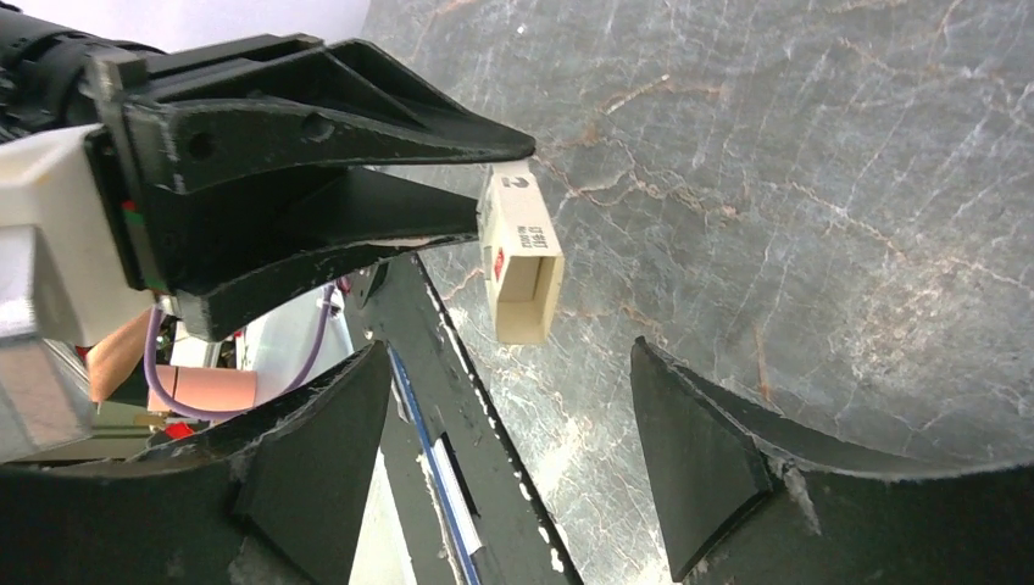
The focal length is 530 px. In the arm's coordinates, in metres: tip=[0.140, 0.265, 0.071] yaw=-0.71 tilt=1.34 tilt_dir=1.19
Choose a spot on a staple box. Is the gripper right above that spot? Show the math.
Staple box: pixel (522, 252)
Spot straight below the gripper: (513, 354)
Gap right in the picture ≈ 0.017 m
Gap up in the picture ≈ 0.024 m
Picture right, in the arm's axes = (cos(yaw), sin(yaw)) = (cos(-0.71), sin(-0.71)) = (0.758, -0.652)
Picture up, in the arm's axes = (-sin(yaw), cos(yaw)) = (0.652, 0.758)
Move = gap right × picture right + gap up × picture up = 0.017 × (0.758, -0.652) + 0.024 × (0.652, 0.758) = (0.029, 0.007) m
Target = tip + move = (0.140, 0.265) + (0.029, 0.007) = (0.169, 0.272) m
Length of the move = √(0.029² + 0.007²) = 0.030 m
Lined up (within 0.02 m)? 0.030 ≥ 0.02, so no
